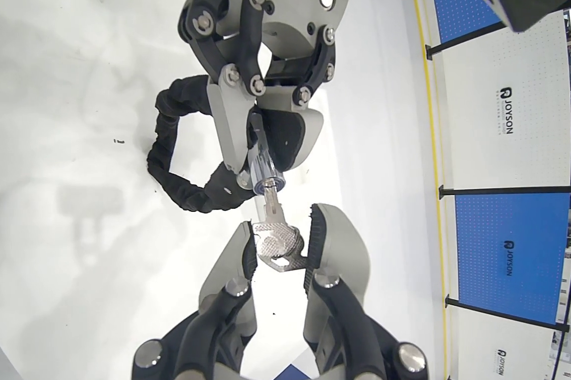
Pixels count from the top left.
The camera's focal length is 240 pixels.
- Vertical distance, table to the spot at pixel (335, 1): 12.2 in
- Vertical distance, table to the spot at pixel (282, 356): 0.0 in
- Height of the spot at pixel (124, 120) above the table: 0.0 in
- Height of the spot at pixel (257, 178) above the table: 10.9 in
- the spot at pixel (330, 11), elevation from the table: 12.1 in
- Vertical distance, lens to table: 15.4 in
